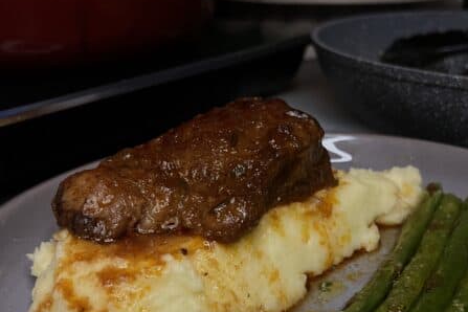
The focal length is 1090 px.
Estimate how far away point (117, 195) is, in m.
0.372
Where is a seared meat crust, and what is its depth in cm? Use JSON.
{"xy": [201, 176], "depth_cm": 38.5}
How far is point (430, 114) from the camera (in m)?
0.484
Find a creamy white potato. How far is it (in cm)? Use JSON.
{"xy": [206, 273], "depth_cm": 37.2}
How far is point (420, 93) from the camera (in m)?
0.478
